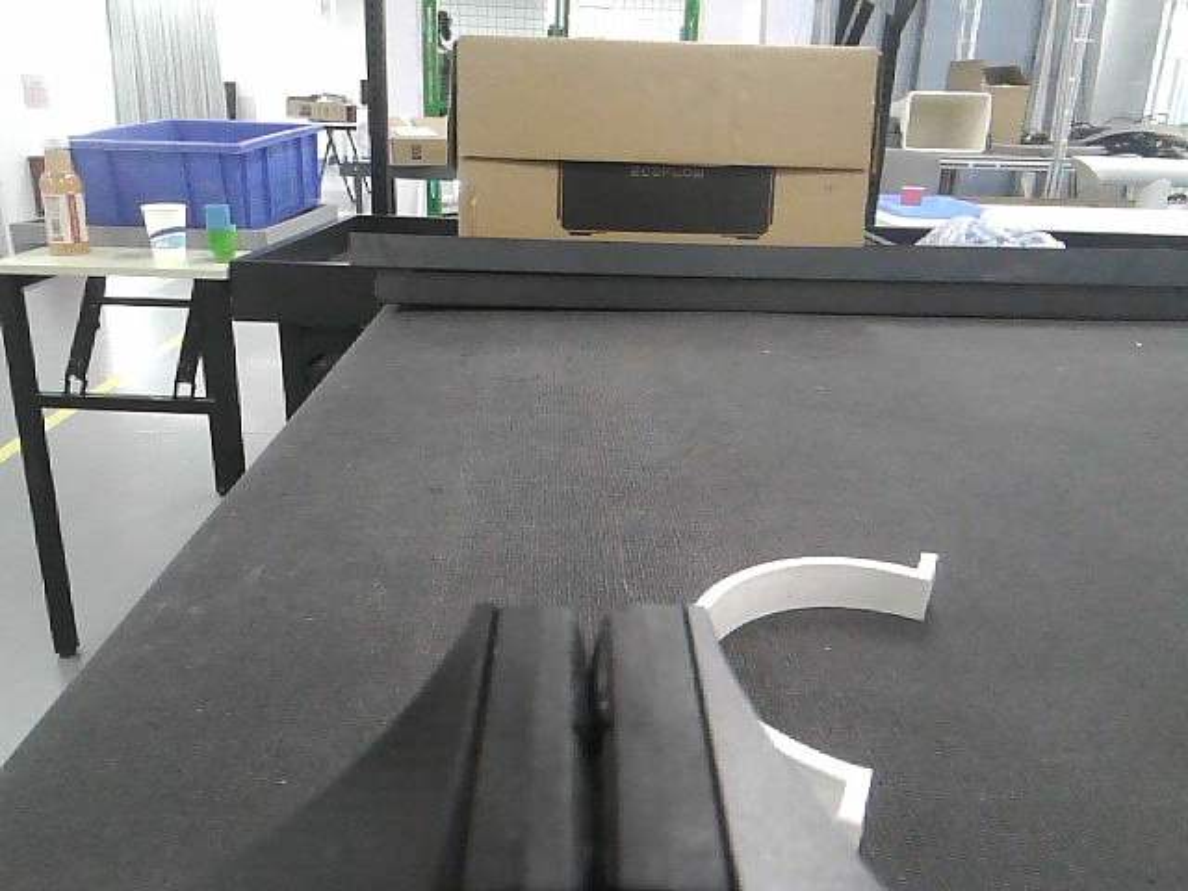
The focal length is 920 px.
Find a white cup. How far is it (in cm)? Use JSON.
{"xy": [162, 218], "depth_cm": 143.8}
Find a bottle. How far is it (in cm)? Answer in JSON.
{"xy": [64, 203], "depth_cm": 141.8}
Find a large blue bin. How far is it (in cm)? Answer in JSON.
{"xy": [257, 167], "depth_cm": 156.0}
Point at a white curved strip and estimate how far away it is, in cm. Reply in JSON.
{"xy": [810, 583], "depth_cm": 43.3}
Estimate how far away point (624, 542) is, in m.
0.49
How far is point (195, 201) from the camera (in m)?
1.52
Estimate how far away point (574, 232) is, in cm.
101.5
